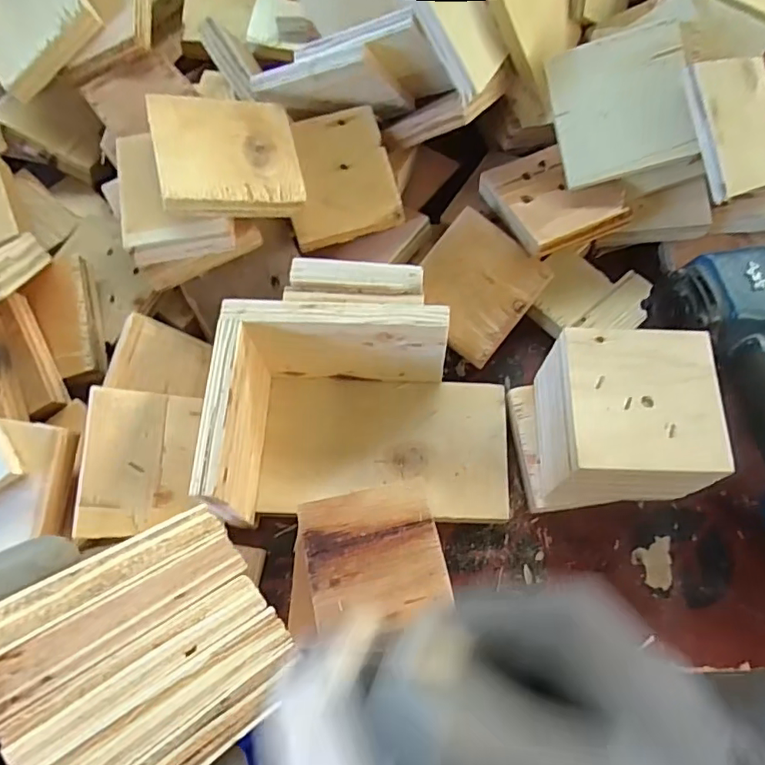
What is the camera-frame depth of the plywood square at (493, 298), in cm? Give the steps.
Opposite edges: (524, 249), (448, 345)
Actual size across the line of sight ≈ 9.4 cm
Size in the image = sqrt((524 - 448)^2 + (345 - 249)^2) = 122 px
Focal length ≈ 540 px
Distance from the camera = focal length * actual size / size in the image = 540 * 9.4 / 122 = 41.6 cm
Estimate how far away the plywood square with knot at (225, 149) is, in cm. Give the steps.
Opposite edges: (154, 156), (298, 156)
Actual size across the line of sight ≈ 9.6 cm
Size in the image = 298 - 154 = 144 px
Distance from the camera = focal length * actual size / size in the image = 540 * 9.6 / 144 = 36.0 cm
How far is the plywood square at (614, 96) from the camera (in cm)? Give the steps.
Opposite edges: (622, 29), (646, 192)
Actual size across the line of sight ≈ 11.8 cm
Size in the image = sqrt((646 - 622)^2 + (192 - 29)^2) = 165 px
Distance from the camera = focal length * actual size / size in the image = 540 * 11.8 / 165 = 38.6 cm
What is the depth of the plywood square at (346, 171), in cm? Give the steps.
Opposite edges: (319, 115), (355, 240)
Actual size across the line of sight ≈ 9.7 cm
Size in the image = sqrt((355 - 319)^2 + (240 - 115)^2) = 130 px
Distance from the camera = focal length * actual size / size in the image = 540 * 9.7 / 130 = 40.3 cm
